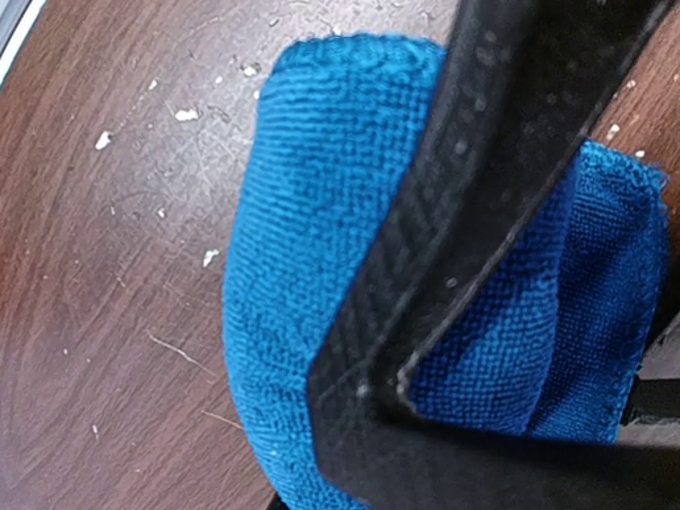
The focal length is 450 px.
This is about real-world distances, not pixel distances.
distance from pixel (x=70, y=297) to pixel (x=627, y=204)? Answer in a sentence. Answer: The distance is about 0.173 metres.
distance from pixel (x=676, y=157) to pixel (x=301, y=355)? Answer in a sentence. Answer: The distance is about 0.105 metres.
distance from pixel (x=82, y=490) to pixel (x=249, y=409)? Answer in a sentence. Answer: The distance is about 0.144 metres.
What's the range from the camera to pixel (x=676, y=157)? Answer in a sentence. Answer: I'd estimate 0.092 metres.
